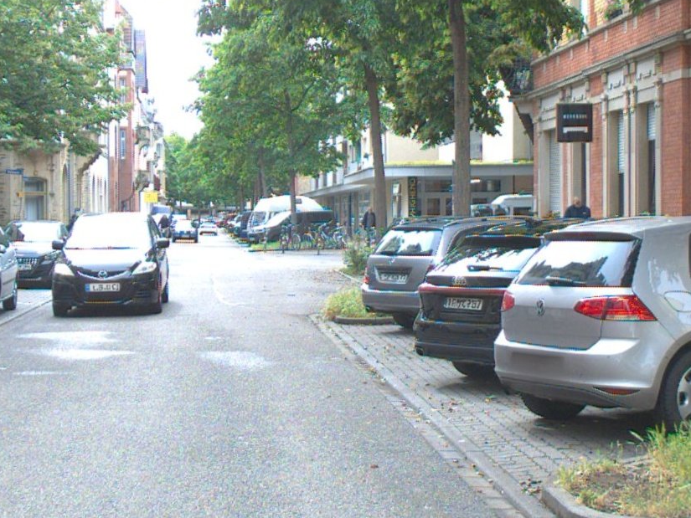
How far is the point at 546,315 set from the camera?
30.9 feet

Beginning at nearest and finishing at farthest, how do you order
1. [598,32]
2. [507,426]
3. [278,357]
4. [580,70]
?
[507,426]
[278,357]
[598,32]
[580,70]

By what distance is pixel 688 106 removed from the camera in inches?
940

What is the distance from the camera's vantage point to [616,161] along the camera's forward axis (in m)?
28.2

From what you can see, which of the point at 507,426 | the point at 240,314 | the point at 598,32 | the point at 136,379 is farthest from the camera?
the point at 598,32

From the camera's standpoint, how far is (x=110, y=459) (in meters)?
8.72

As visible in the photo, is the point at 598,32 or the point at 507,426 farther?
the point at 598,32

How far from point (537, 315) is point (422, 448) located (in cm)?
123

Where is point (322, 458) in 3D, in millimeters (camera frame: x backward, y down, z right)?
(-8840, 1238, -151)

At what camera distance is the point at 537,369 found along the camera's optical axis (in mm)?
9360

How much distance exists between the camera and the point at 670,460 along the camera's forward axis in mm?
7661

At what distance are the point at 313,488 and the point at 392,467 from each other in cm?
85

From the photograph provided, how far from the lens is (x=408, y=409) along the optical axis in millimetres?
10960

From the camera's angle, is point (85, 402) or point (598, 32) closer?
point (85, 402)

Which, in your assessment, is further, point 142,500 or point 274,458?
point 274,458

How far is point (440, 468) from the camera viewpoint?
8.48 m

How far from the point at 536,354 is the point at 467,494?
1.93 m

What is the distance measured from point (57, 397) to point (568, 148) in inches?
856

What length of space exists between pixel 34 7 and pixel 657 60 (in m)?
31.5

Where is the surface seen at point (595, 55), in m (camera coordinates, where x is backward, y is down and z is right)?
(-29.05, -4.16, 5.37)

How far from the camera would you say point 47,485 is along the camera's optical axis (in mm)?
7893

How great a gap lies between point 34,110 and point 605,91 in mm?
27137

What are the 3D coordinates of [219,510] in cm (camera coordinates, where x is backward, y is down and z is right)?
(-728, 129, -68)
